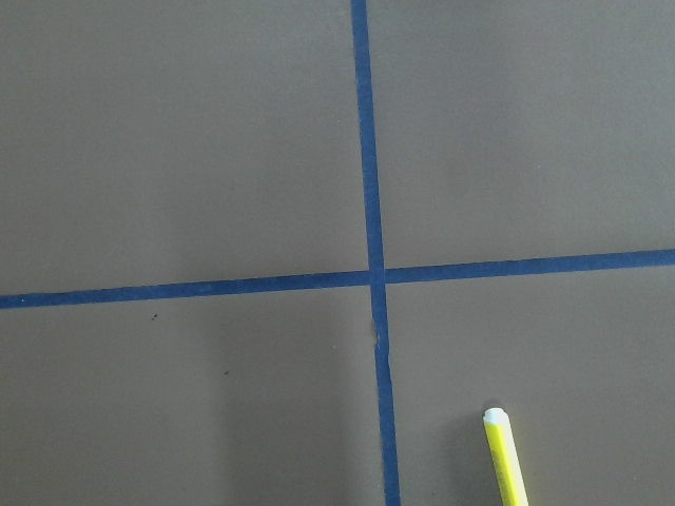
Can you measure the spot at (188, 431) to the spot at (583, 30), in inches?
A straight line from the spot at (188, 431) to the spot at (583, 30) would be 14.9 inches long.
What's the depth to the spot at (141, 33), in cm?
The camera sees the spot at (141, 33) at a depth of 34.3 centimeters.
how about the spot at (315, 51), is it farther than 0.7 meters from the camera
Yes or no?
No
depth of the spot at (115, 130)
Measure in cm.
The estimated depth of the spot at (115, 130) from the camera is 34.6 centimeters.
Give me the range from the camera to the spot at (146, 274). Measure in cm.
From the lens, the spot at (146, 274) is about 34.6 centimeters away.
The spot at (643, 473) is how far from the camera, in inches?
The spot at (643, 473) sits 12.2 inches from the camera.
